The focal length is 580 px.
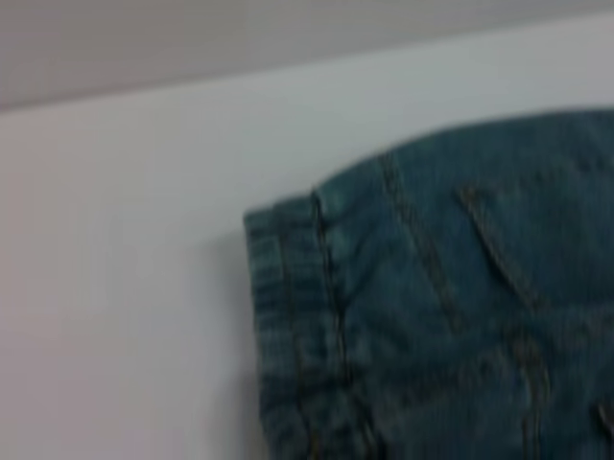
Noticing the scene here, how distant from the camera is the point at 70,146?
0.384 meters

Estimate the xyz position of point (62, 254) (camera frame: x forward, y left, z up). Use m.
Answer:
(0.328, 0.132, -0.012)

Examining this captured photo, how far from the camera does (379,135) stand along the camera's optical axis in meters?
0.388

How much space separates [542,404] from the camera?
25.3 cm

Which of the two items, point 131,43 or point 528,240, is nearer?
point 528,240

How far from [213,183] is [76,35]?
0.422 ft

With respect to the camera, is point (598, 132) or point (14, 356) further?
point (598, 132)

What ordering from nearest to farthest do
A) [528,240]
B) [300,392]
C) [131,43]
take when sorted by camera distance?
1. [300,392]
2. [528,240]
3. [131,43]

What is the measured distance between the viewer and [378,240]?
0.312 m

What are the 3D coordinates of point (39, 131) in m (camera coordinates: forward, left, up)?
(0.394, 0.174, 0.068)

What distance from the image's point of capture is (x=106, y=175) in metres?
0.367

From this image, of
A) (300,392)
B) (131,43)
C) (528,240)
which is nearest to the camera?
(300,392)

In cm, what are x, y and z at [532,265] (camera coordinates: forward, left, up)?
(31.0, -12.2, -1.8)

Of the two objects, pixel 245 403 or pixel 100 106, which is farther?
pixel 100 106

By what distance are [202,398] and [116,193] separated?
148 millimetres

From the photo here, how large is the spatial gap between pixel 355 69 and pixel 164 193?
0.578 feet

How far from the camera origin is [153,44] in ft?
1.280

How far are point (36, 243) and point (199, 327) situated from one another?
11.2 centimetres

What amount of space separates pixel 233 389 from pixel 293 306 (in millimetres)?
49

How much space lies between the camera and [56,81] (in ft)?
1.295

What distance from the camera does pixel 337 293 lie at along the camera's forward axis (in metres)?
0.296

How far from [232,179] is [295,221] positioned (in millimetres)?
69

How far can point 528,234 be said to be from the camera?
323 millimetres
